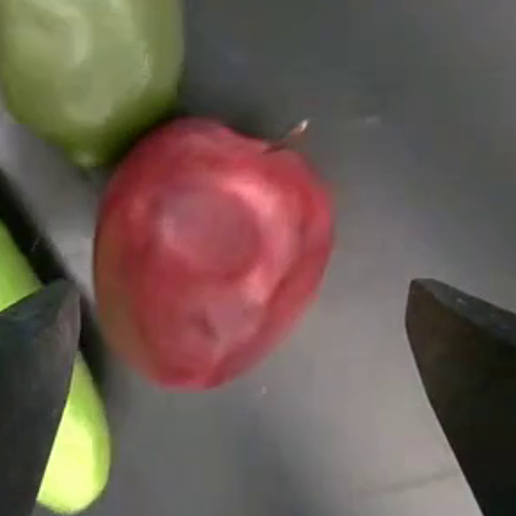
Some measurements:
- Need depth of the dark red apple at <210, 249> from the camera. Give it in metres.
- 0.151 m
- Can the hand, opened 0.1 m, get around the dark red apple at <210, 249>?
- yep
- Find the distance between the dark red apple at <210, 249> and the green fruit at <82, 13>. Give it in metres.
- 0.069 m
